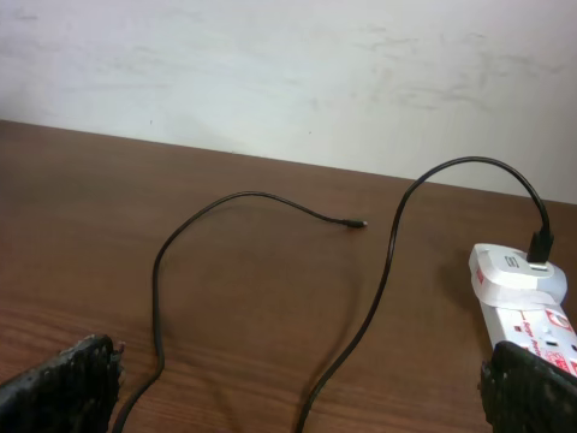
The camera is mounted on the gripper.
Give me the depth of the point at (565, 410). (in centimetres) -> 6.6 centimetres
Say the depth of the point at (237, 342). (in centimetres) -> 31.2 centimetres
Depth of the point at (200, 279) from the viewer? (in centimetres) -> 37.5 centimetres
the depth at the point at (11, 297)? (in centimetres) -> 34.0 centimetres
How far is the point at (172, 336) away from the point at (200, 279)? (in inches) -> 2.8 inches
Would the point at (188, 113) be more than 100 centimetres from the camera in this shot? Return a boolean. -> False
